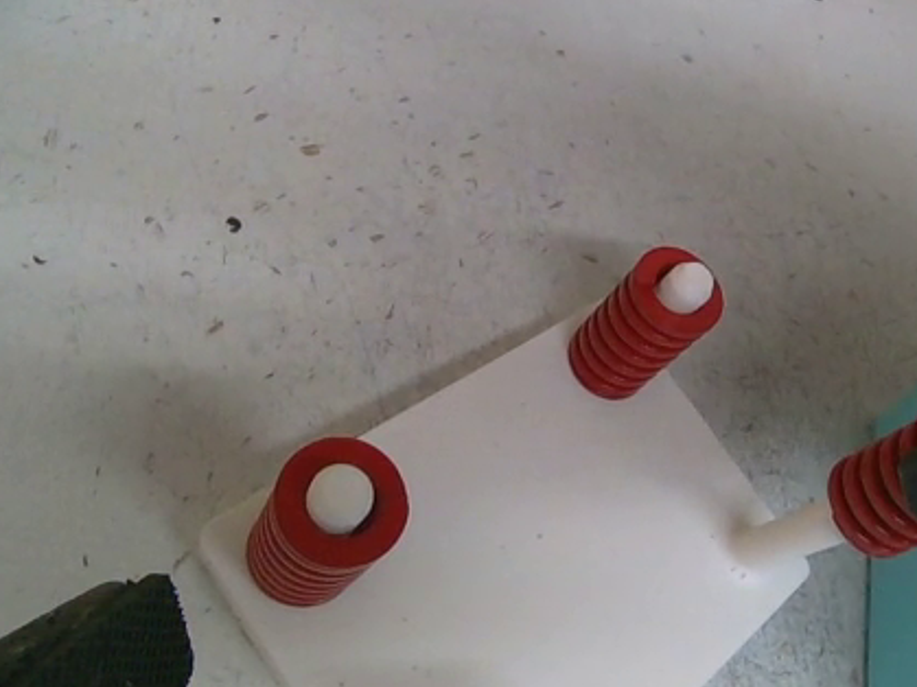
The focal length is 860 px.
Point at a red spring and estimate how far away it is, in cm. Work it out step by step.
Position in the image: (631, 335)
Endpoints: (612, 293), (675, 356)
Apparent span = √((675 − 612)² + (356 − 293)²) = 89 px
True span ≈ 2.7 cm
Depth = focal length × true span ÷ apparent span = 860 × 2.7 ÷ 89 = 26.1 cm
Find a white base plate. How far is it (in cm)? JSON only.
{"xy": [561, 596], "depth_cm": 25.6}
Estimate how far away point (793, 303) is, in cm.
37.0
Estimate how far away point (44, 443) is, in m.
0.23
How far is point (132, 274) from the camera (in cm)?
25.9
